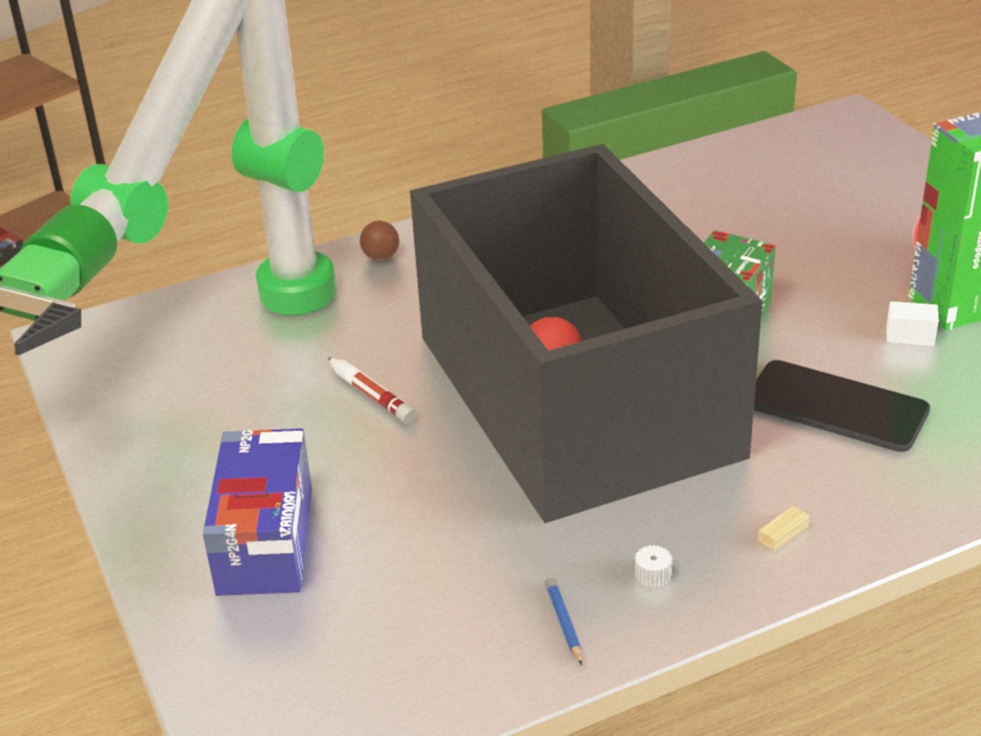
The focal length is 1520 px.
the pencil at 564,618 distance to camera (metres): 1.2
